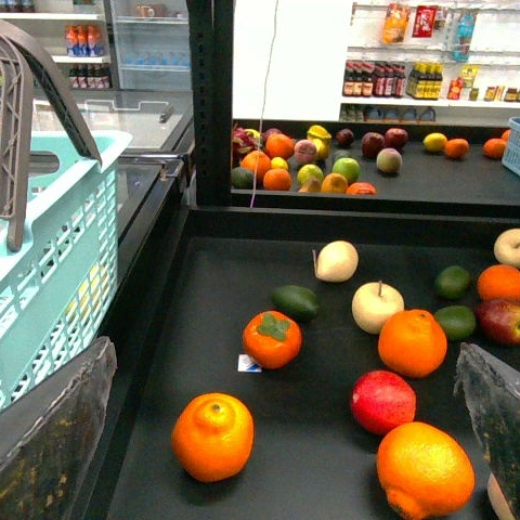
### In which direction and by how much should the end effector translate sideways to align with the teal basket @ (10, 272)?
Just about 0.140 m left.

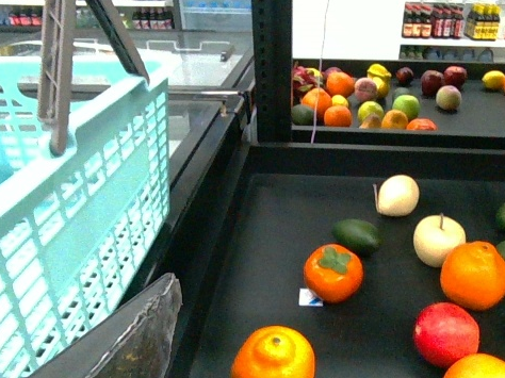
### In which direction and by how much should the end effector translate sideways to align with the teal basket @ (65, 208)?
Just about 0.163 m left.

